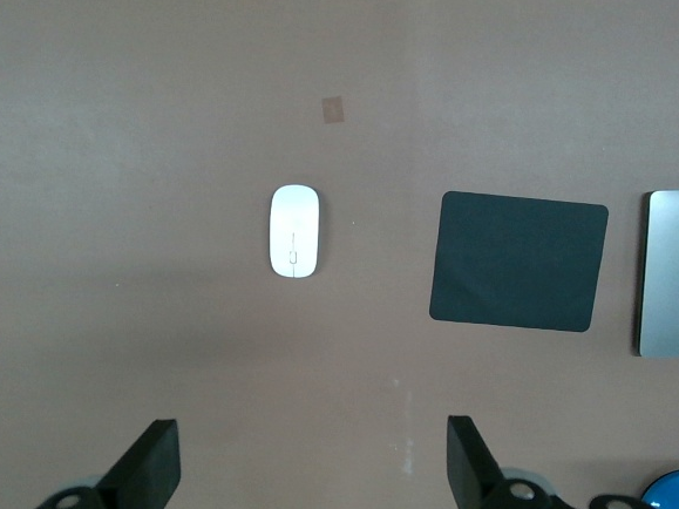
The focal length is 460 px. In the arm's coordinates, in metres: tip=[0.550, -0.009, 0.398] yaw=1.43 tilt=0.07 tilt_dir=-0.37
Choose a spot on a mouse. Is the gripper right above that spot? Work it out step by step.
Mouse: at (294, 210)
Spot straight below the gripper: (340, 254)
Gap right in the image ≈ -0.053 m
Gap up in the image ≈ 0.056 m
Image right, in the arm's axes = (cos(yaw), sin(yaw)) = (cos(1.43), sin(1.43)) = (0.140, 0.990)
Image up, in the arm's axes = (-sin(yaw), cos(yaw)) = (-0.990, 0.140)
Move = gap right × image right + gap up × image up = -0.053 × (0.140, 0.990) + 0.056 × (-0.990, 0.140) = (-0.063, -0.045) m
Goal = tip + move = (0.550, -0.009) + (-0.063, -0.045) = (0.487, -0.054) m
Length of the move = √((-0.063)² + (-0.045)²) = 0.077 m
Lined up (within 0.02 m)? 0.077 ≥ 0.02, so no
